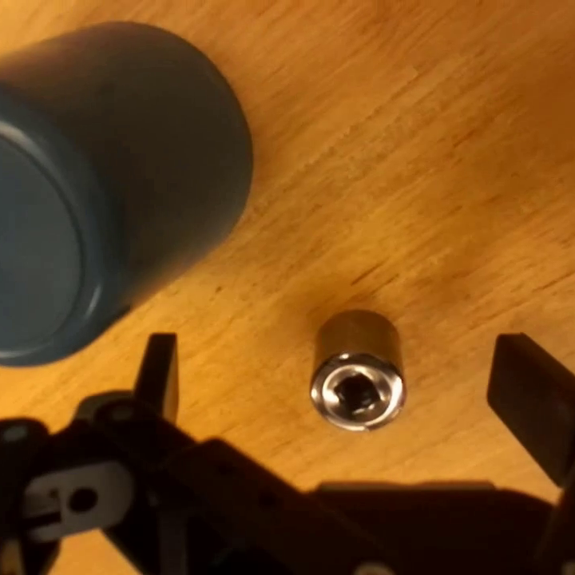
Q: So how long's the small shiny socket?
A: 3.7 cm
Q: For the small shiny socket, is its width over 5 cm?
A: No
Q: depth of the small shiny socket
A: 16.4 cm
